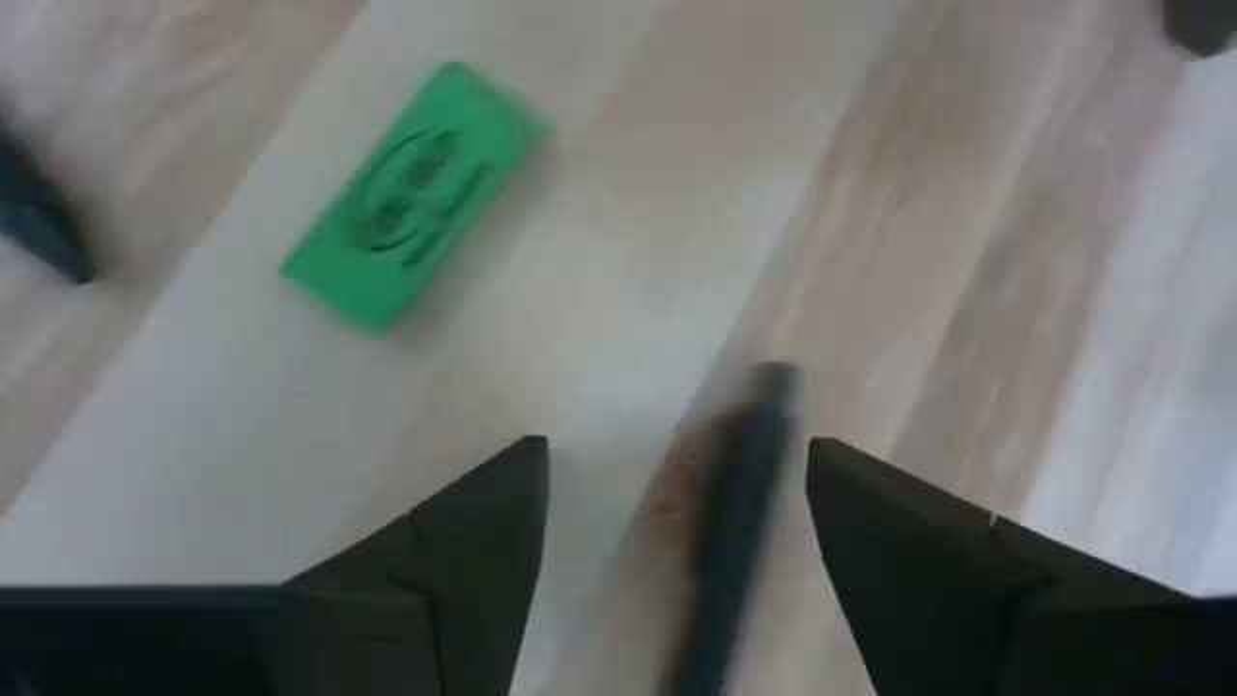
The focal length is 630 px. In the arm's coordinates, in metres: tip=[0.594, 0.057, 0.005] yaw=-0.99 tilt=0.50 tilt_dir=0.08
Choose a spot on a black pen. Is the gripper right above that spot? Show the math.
Black pen: pixel (735, 521)
Spot straight below the gripper: (662, 453)
Gap right in the image ~ 0.014 m
Gap up in the image ~ -0.013 m
Image right, in the arm's axes = (cos(yaw), sin(yaw)) = (cos(-0.99), sin(-0.99)) = (0.549, -0.836)
Image up, in the arm's axes = (-sin(yaw), cos(yaw)) = (0.836, 0.549)
Move = gap right * image right + gap up * image up = 0.014 * (0.549, -0.836) + (-0.013) * (0.836, 0.549) = (-0.003, -0.019) m
New position = tip + move = (0.594, 0.057) + (-0.003, -0.019) = (0.591, 0.038) m
Length of the move = sqrt((-0.003)**2 + (-0.019)**2) = 0.019 m
Lined up (within 0.02 m)? 0.019 < 0.02, so yes
